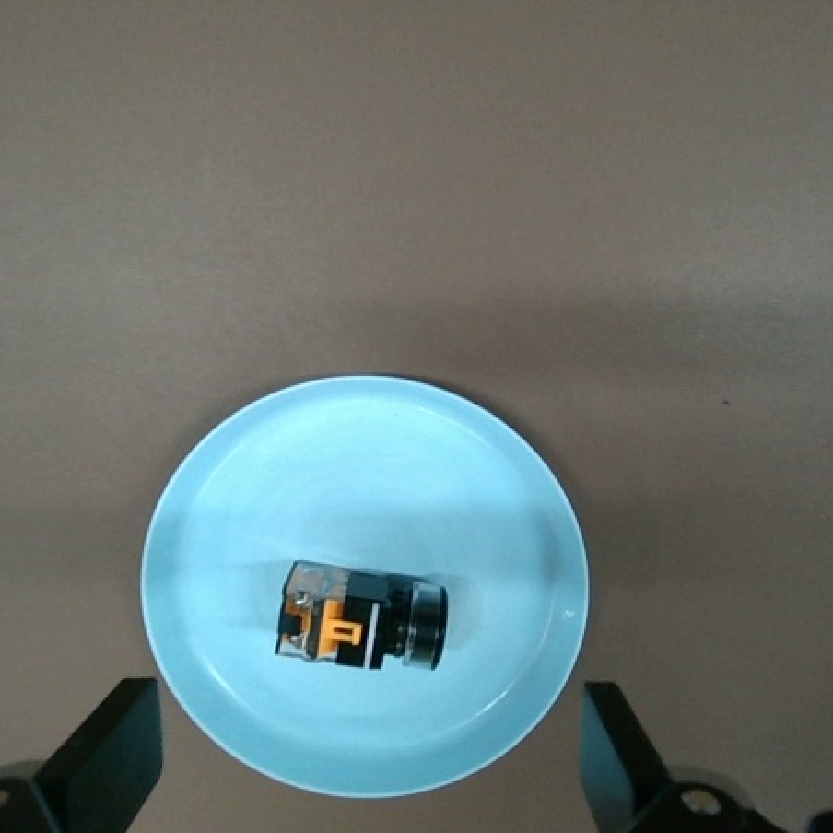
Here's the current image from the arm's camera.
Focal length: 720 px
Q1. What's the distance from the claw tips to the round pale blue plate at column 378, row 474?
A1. Roughly 14.7 centimetres.

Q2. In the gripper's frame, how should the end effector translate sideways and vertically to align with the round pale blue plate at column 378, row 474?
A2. Left: 0.5 centimetres, then up: 4.0 centimetres.

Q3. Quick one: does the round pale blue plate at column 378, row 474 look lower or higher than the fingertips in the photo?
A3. Higher.

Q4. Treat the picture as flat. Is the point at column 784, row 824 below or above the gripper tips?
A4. Below.

